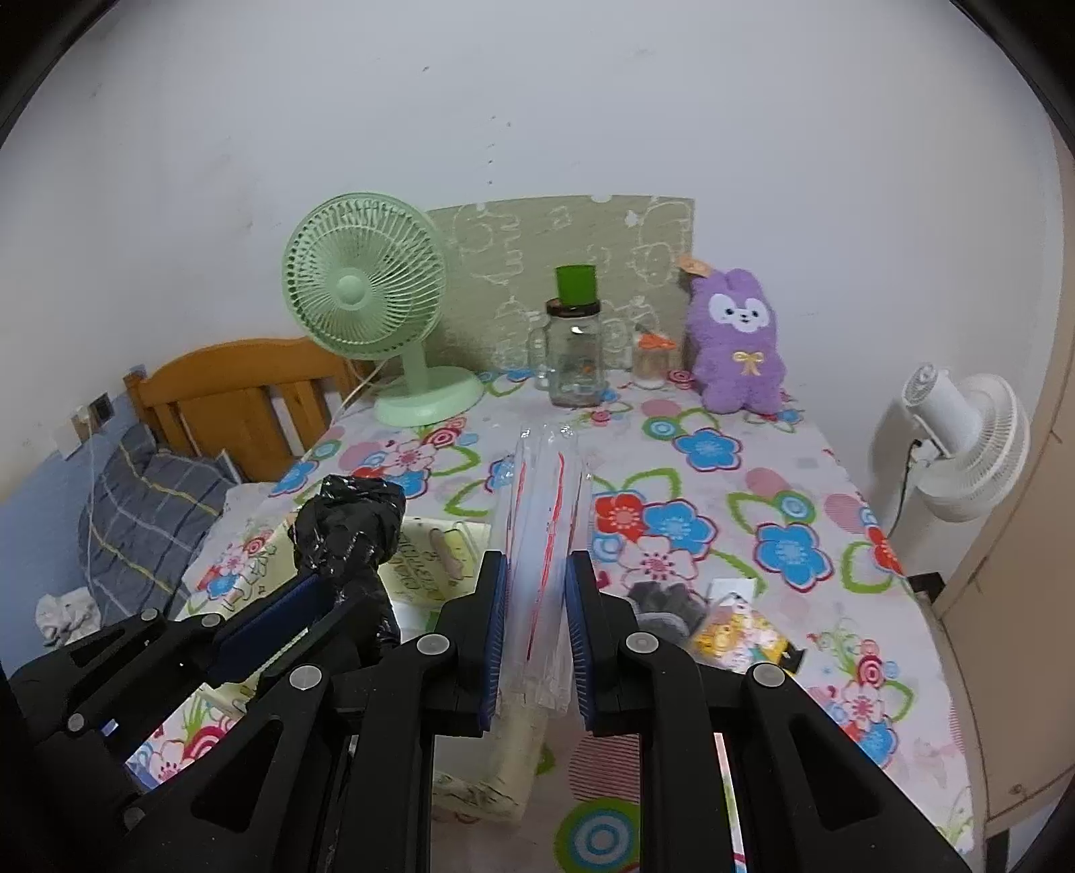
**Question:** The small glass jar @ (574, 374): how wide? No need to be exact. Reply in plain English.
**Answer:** Something like 73mm.

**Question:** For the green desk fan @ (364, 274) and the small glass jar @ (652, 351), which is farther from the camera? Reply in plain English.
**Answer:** The small glass jar lies farther out.

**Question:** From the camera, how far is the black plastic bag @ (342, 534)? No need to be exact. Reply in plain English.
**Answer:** It's 146mm away.

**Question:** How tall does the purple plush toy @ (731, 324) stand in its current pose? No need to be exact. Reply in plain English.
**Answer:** It stands 156mm high.

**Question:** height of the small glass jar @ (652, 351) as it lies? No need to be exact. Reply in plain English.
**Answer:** I'd say 80mm.

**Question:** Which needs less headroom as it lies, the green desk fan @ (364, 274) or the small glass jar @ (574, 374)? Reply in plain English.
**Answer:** It's the small glass jar.

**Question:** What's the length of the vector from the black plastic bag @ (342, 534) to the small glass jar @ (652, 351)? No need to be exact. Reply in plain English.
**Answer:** ~491mm

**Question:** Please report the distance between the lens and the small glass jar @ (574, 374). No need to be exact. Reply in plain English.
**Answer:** Around 526mm.

